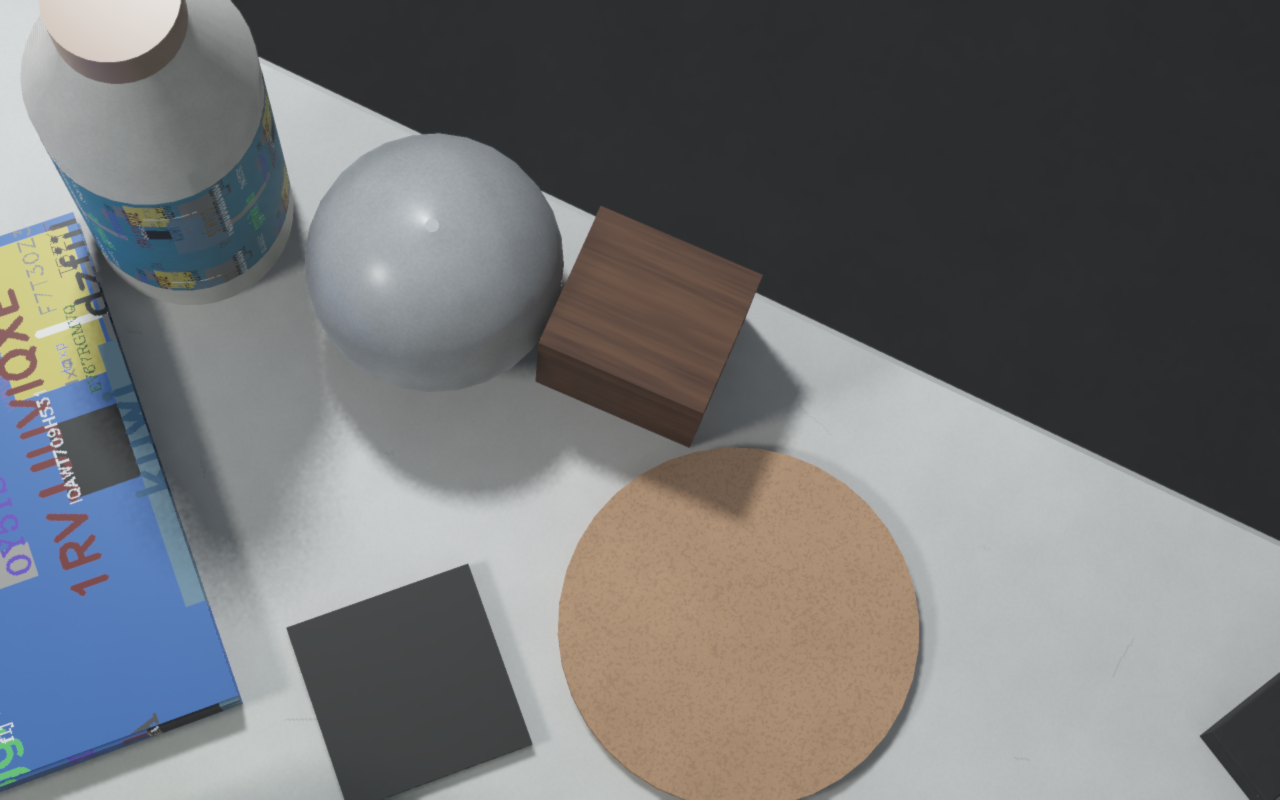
| the tile located at (x=409, y=686) camera depth | 63 cm |
| range the tile located at (x=409, y=686) to the bottle located at (x=162, y=140) | 17 cm |
| farther one between the block located at (x=645, y=326) and the surface at (x=889, y=252) | the surface at (x=889, y=252) |
| range to the ball located at (x=434, y=263) | 59 cm |
| direct distance the ball located at (x=434, y=263)–the block located at (x=645, y=326) | 6 cm |
| the bottle located at (x=162, y=140) camera distance | 54 cm |
| the surface at (x=189, y=157) depth (from camera) | 55 cm |
